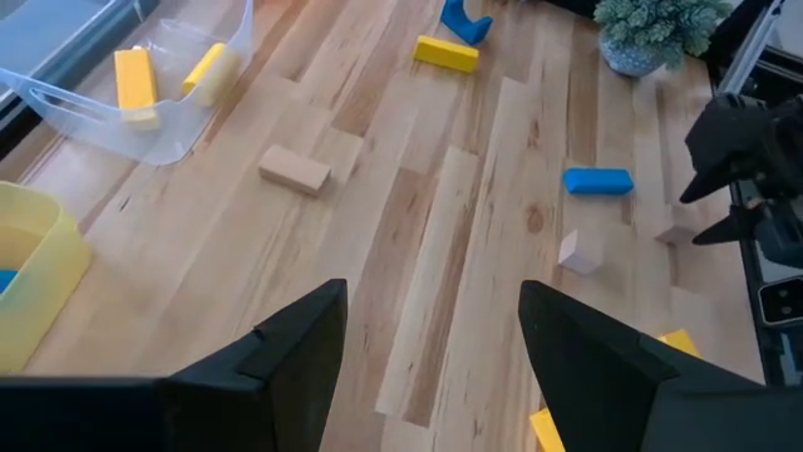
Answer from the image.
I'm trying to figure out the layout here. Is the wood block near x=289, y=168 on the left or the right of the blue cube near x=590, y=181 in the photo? left
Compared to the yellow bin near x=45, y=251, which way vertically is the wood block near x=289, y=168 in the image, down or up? up
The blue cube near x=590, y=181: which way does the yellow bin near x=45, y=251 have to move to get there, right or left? right
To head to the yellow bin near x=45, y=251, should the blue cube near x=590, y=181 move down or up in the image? down
